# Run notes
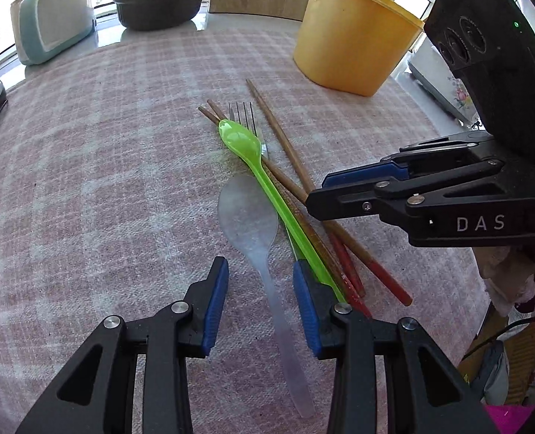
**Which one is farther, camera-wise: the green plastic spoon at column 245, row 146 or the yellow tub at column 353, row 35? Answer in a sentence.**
When the green plastic spoon at column 245, row 146 and the yellow tub at column 353, row 35 are compared by camera distance, the farther is the yellow tub.

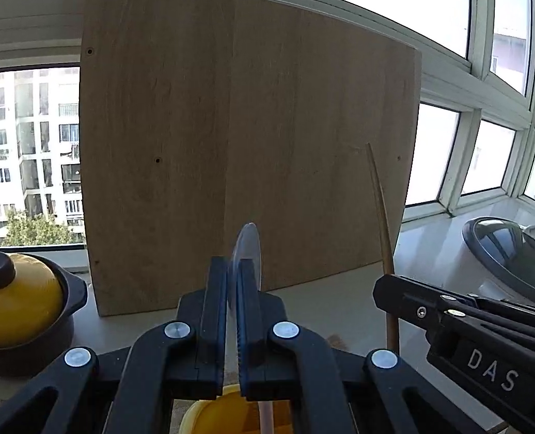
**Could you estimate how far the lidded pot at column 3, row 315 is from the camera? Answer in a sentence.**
The estimated depth of the lidded pot at column 3, row 315 from the camera is 0.218 m.

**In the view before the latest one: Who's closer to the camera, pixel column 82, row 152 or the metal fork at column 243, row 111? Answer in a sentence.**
Comparing pixel column 82, row 152 with the metal fork at column 243, row 111, the nearer to the camera is pixel column 82, row 152.

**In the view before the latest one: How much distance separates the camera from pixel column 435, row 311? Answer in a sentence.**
The camera sees pixel column 435, row 311 at a depth of 0.149 m.

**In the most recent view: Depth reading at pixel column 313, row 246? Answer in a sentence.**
Along the camera's viewing axis, pixel column 313, row 246 is 0.501 m out.

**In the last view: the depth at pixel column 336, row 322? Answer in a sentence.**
The picture puts pixel column 336, row 322 at a depth of 0.443 m.

